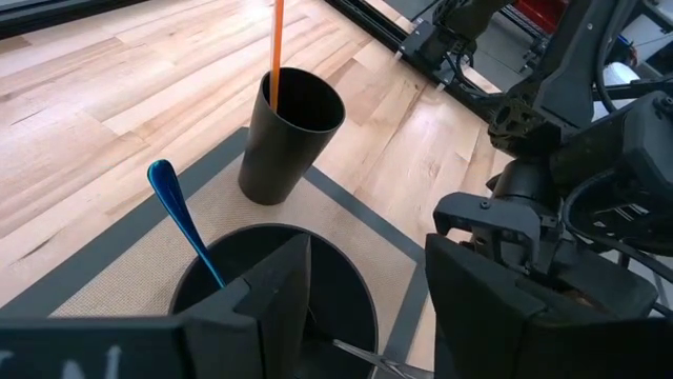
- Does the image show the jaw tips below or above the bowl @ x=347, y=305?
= above
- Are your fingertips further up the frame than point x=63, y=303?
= yes
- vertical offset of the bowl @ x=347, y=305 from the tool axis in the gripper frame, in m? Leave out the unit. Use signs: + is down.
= 0.127
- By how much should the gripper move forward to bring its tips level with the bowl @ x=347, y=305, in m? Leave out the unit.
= 0.135
